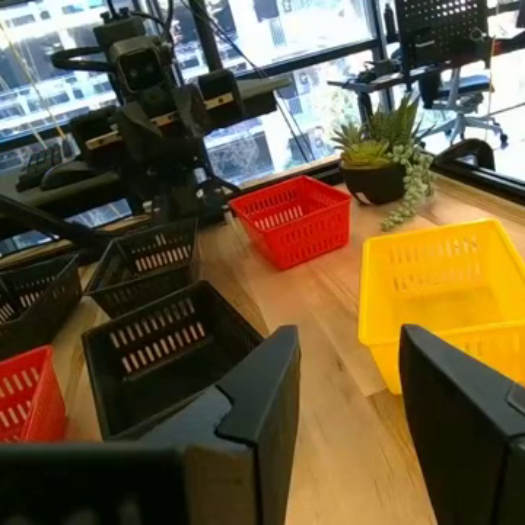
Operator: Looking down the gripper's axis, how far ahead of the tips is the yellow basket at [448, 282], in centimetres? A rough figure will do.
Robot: Still 29 centimetres.
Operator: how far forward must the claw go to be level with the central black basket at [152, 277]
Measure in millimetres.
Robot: Roughly 335 millimetres.
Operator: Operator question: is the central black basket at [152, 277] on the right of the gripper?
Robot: No
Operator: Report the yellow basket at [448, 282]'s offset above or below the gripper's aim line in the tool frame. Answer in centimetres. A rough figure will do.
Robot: The up/down move of the end effector in its own frame that lines it up with the yellow basket at [448, 282] is 10 centimetres down.
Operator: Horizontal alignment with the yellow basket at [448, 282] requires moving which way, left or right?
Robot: Right for the yellow basket at [448, 282].
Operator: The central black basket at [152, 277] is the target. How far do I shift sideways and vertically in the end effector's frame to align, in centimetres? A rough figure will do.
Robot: Move 16 centimetres to the left and 12 centimetres down.
